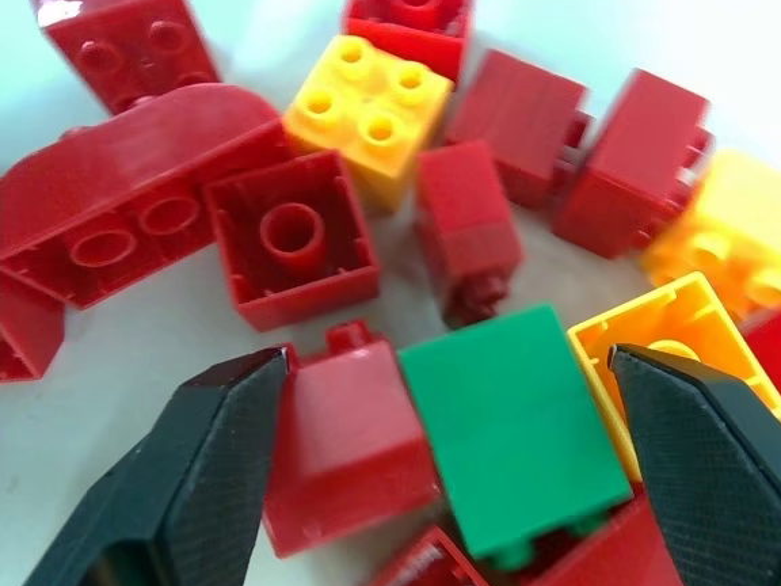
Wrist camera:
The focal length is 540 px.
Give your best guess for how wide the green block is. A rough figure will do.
3 cm
